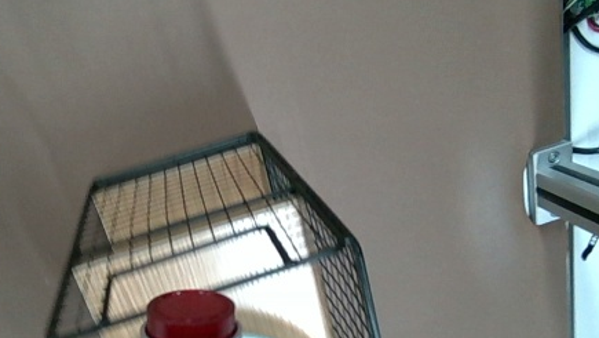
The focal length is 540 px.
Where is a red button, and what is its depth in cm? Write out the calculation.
Pixel: (186, 319)
Endpoints: (148, 319), (236, 319)
Size in the image = 236 − 148 = 88 px
Real size ≈ 2.3 cm
Depth = focal length × real size ÷ size in the image = 540 × 2.3 ÷ 88 = 14.1 cm
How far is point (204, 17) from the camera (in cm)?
43.7
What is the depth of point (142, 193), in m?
0.429
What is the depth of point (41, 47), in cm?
43.0
